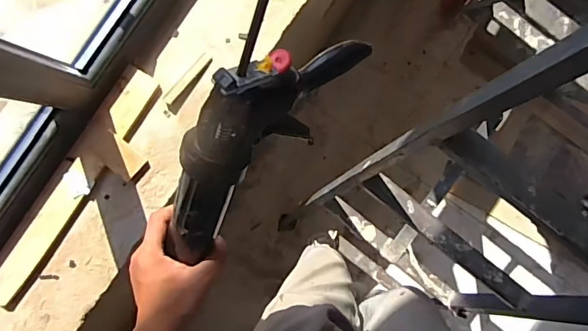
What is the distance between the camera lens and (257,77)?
0.375m

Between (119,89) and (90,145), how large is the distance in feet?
0.406

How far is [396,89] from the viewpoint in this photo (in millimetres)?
1701

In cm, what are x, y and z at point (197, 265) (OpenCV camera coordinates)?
(-10.2, 10.5, 49.4)

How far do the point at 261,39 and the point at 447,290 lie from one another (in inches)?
28.31

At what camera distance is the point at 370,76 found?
5.482ft

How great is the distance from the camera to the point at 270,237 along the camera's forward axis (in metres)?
1.671

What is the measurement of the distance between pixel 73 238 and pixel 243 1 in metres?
0.588

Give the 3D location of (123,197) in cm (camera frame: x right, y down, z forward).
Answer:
(-34.6, 6.4, 94.9)

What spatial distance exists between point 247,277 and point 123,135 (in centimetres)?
88.3

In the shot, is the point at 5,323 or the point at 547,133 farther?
the point at 547,133

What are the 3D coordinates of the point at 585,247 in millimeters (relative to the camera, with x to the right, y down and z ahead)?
(335, 94, 532)

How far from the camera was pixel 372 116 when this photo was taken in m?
1.711

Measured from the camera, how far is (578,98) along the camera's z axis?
159.0 centimetres

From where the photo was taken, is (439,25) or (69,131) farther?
(439,25)

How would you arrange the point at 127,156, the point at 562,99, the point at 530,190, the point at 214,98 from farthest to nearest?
the point at 562,99 → the point at 127,156 → the point at 530,190 → the point at 214,98

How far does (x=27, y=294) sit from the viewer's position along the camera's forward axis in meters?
0.954

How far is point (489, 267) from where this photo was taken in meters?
0.822

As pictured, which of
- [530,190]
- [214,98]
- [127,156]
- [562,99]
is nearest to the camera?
[214,98]

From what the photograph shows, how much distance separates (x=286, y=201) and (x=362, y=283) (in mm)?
399

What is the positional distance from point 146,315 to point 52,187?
57.1 centimetres

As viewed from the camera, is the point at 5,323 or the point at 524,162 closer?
the point at 5,323

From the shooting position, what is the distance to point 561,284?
5.335ft
